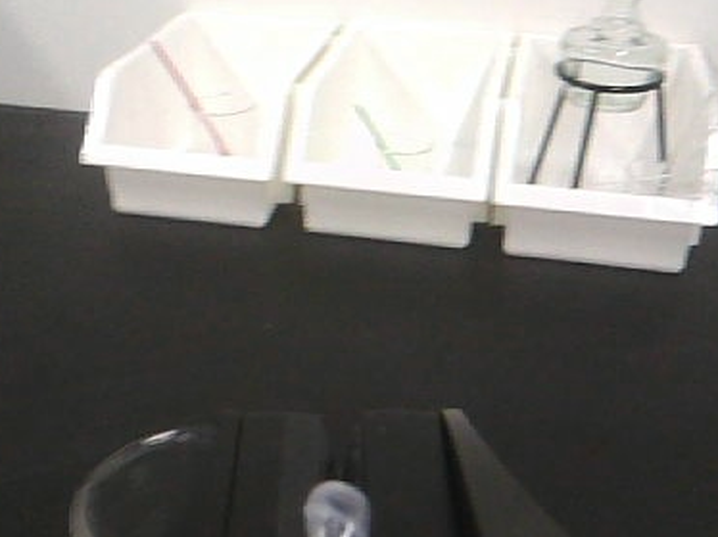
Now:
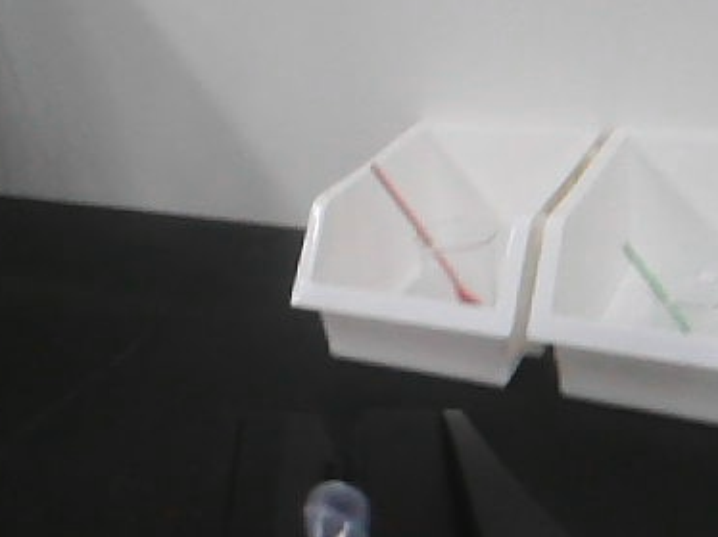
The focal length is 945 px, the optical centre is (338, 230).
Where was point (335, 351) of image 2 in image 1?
[118, 206]
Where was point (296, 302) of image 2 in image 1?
[86, 160]
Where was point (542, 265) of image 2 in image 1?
[294, 123]
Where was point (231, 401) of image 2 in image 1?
[32, 243]
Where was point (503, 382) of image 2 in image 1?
[261, 224]
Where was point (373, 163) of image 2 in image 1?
[152, 41]
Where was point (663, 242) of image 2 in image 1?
[384, 114]
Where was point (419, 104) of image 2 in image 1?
out of view
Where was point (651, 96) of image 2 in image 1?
out of view
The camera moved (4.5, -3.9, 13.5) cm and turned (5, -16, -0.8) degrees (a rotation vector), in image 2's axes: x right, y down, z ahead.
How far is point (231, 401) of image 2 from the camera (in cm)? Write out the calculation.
In image 1: (32, 243)
Lens distortion: small
Corrected for the turn = (32, 243) rotated by (-5, 16, 0.8) degrees = (305, 321)
Disparity in y = 321 − 401 = -80 px
Pixels from centre = 321 − 230 = 91 px
Depth = (focal length × move down − pixels from centre × move ahead) / disparity = (945 × (-3.9) − 91 × 13.5) / (-80) = (-3685.5 − 1228.5) / (-80) = -4914 / (-80) = 61.4 cm
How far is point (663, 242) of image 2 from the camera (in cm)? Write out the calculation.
In image 1: (384, 114)
Lens distortion: small
Corrected for the turn = (384, 114) rotated by (-5, 16, 0.8) degrees = (659, 196)
Disparity in y = 196 − 242 = -46 px
Pixels from centre = 196 − 230 = -34 px
Depth = (focal length × move down − pixels from centre × move ahead) / disparity = (945 × (-3.9) − (-34) × 13.5) / (-46) = (-3685.5 − (-459)) / (-46) = -3226.5 / (-46) = 70.1 cm
